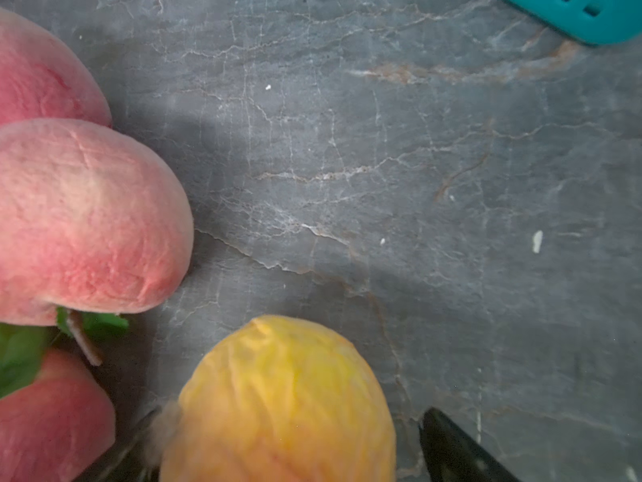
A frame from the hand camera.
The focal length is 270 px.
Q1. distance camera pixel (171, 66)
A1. 152 millimetres.

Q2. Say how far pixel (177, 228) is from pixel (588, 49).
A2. 192 millimetres.

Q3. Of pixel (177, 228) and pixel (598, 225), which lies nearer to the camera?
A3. Pixel (177, 228).

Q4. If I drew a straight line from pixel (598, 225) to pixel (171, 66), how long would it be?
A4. 225 millimetres.

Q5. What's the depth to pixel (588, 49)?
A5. 133 millimetres.

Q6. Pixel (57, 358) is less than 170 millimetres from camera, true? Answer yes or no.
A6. Yes.

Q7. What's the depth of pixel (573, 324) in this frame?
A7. 118 millimetres.

